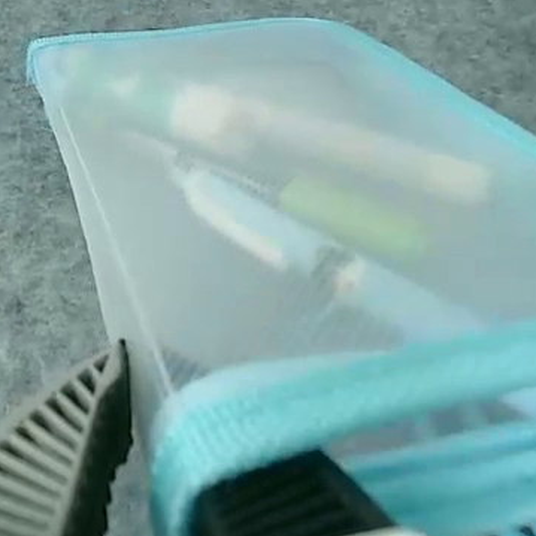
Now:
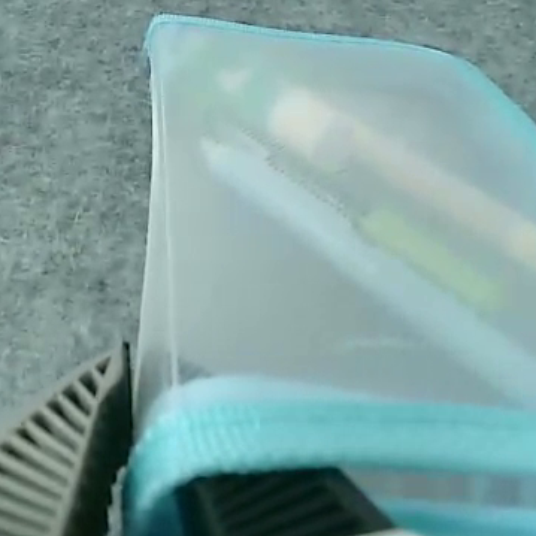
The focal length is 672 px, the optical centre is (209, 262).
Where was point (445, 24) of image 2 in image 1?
[350, 15]
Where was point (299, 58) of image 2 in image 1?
[207, 61]
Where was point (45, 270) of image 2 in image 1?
out of view
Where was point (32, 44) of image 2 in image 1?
out of view
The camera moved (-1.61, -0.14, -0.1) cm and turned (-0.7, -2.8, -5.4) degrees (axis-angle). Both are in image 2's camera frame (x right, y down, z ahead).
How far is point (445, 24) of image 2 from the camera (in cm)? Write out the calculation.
Match in image 1: (350, 15)
Lens distortion: small
With the camera's turn undone = (350, 15) rotated by (0.7, 2.8, 5.4) degrees = (409, 19)
Disparity in x = 409 - 445 = -36 px
Pixels from centre = 409 - 209 = 200 px
Depth = (focal length * move right - pixels from centre * move ahead) / disparity = (672 * (-1.61) - 200 * (-0.1)) / (-36) = (-1081.92 - (-20)) / (-36) = -1061.92 / (-36) = 29.5 cm
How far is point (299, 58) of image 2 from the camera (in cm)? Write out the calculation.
Match in image 1: (207, 61)
Lens distortion: small
With the camera's turn undone = (207, 61) rotated by (0.7, 2.8, 5.4) degrees = (259, 54)
Disparity in x = 259 - 299 = -40 px
Pixels from centre = 259 - 209 = 50 px
Depth = (focal length * move right - pixels from centre * move ahead) / disparity = (672 * (-1.61) - 50 * (-0.1)) / (-40) = (-1081.92 - (-5)) / (-40) = -1076.92 / (-40) = 26.9 cm
